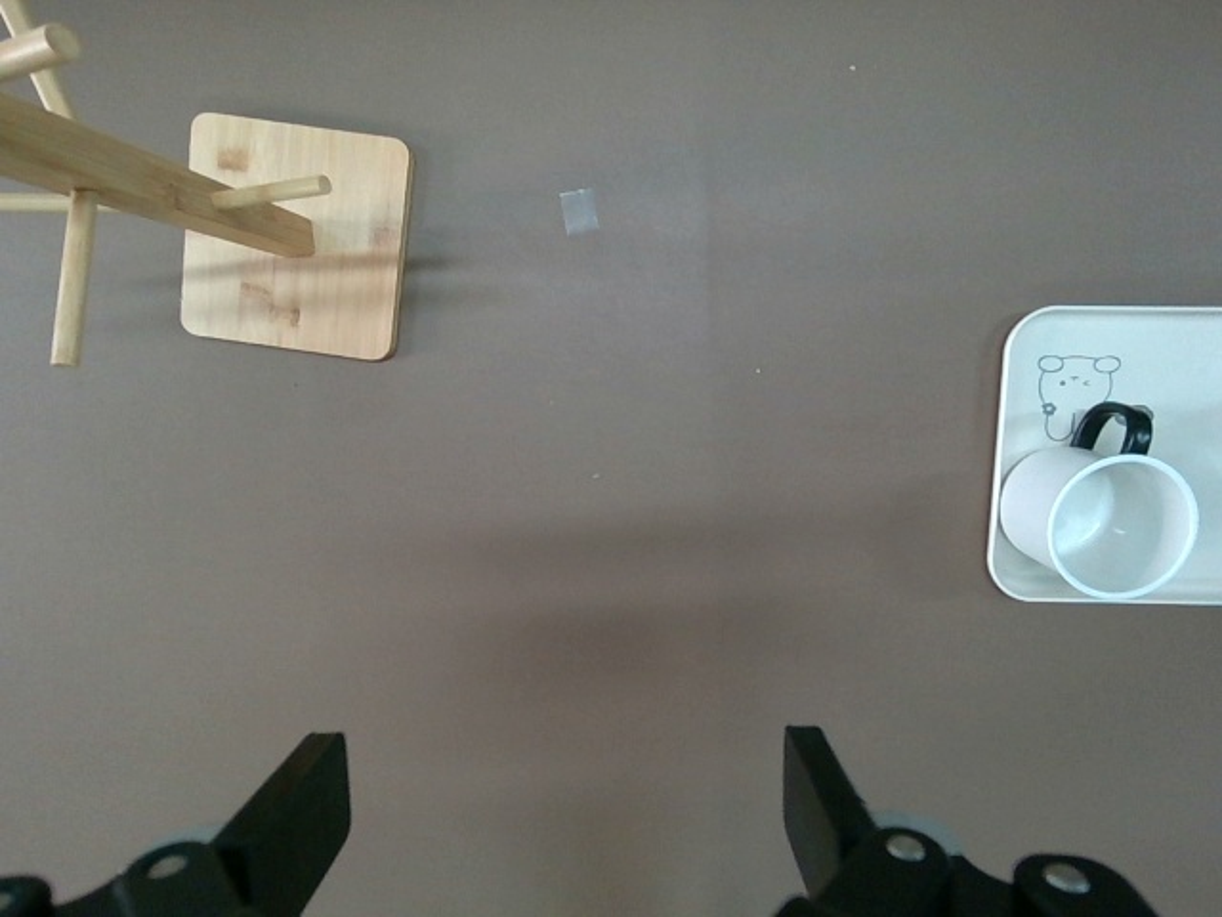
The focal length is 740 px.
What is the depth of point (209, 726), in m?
0.606
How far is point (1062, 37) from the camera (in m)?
0.510
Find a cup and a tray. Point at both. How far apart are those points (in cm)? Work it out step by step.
Cup: pixel (1110, 520), depth ≈ 55.3 cm
Tray: pixel (1075, 358), depth ≈ 53.8 cm
Offset in the image plane ≈ 12.5 cm
Depth offset = 55.3 − 53.8 = 1.5 cm
Distance = √(offset in the image plane² + depth offset²) = √(12.5² + 1.5²) = 12.6 cm
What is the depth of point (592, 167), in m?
0.533
